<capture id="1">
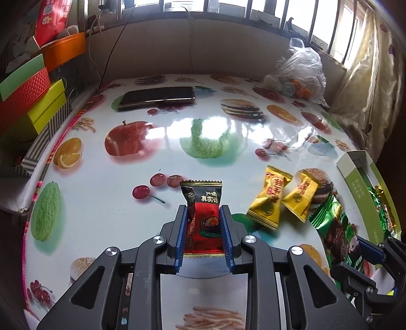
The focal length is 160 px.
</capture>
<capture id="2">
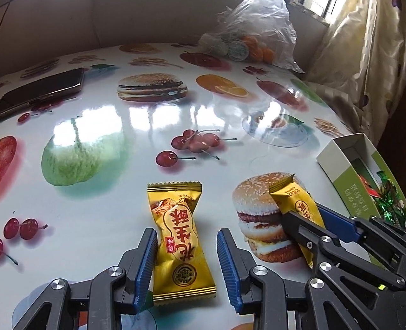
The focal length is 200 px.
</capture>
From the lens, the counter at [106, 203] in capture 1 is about 15.2 cm away.
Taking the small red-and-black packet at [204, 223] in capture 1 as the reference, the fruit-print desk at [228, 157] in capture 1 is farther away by 10.0 cm.
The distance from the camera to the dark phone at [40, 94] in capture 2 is 18.6 cm.
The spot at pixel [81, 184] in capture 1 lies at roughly 16.0 cm from the camera.
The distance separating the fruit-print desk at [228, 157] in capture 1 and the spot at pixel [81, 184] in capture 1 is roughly 20.4 cm.
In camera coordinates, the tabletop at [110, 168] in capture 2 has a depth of 14.7 cm.
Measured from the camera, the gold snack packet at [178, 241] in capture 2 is 10.4 cm away.
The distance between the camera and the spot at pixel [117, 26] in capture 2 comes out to 33.0 cm.
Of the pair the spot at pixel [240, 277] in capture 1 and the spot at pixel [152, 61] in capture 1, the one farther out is the spot at pixel [152, 61] in capture 1.
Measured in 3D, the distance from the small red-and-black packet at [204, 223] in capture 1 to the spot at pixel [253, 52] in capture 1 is 55.4 cm.
